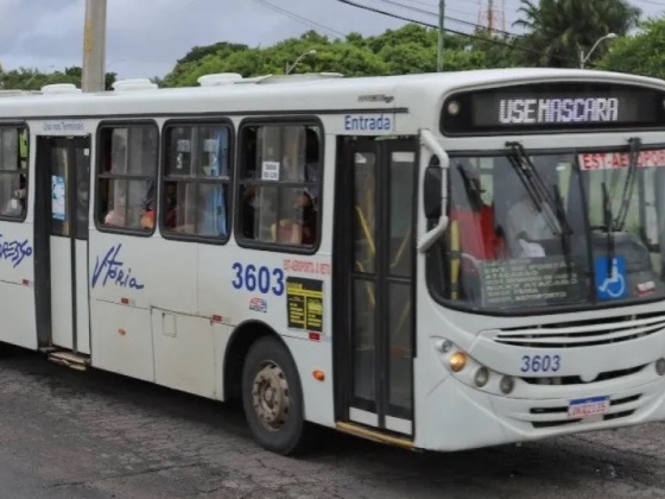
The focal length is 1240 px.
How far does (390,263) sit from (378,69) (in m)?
63.2

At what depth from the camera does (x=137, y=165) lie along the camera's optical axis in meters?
10.2

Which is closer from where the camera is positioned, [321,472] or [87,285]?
[321,472]

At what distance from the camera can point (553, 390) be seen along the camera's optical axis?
7334 mm

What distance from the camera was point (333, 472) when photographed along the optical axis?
27.2ft

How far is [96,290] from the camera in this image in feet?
34.7

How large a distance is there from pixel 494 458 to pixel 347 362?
4.54 feet

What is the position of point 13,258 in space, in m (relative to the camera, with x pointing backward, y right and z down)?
(-11.80, -3.02, 0.08)

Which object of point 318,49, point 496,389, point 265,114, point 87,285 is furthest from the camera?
point 318,49

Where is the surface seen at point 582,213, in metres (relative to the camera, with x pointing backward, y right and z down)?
(-7.53, 1.51, -0.22)

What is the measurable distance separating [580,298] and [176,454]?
318 cm

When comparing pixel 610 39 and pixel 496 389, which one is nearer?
pixel 496 389

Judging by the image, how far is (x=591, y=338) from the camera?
7.45 metres

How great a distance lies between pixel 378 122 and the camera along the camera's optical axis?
7.70m

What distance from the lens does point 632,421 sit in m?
7.72

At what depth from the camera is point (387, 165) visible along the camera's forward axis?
7674 mm

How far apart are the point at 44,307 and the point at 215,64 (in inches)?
2583

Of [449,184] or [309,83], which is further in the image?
[309,83]

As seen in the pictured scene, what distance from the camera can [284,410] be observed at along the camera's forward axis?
866cm

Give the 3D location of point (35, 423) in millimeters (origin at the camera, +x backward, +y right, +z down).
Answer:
(-9902, -2366, 1384)

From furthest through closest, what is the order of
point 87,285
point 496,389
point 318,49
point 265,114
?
1. point 318,49
2. point 87,285
3. point 265,114
4. point 496,389

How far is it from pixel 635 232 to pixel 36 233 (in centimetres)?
589

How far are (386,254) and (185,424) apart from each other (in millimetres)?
2986
